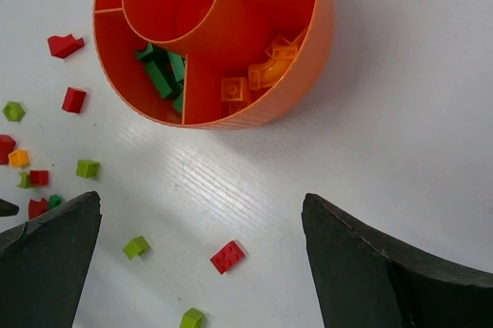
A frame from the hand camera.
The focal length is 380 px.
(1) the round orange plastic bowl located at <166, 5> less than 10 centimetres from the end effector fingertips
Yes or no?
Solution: no
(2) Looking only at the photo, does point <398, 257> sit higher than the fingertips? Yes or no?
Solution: No.
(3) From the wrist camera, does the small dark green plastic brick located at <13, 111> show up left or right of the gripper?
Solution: Left!
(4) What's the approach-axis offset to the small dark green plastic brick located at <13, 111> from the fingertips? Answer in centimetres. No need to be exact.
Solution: Around 21 centimetres forward.
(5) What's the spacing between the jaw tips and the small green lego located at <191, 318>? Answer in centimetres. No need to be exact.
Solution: Something like 20 centimetres.
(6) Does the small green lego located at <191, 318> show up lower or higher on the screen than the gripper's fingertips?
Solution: In the image, the small green lego located at <191, 318> appears lower than the gripper's fingertips.
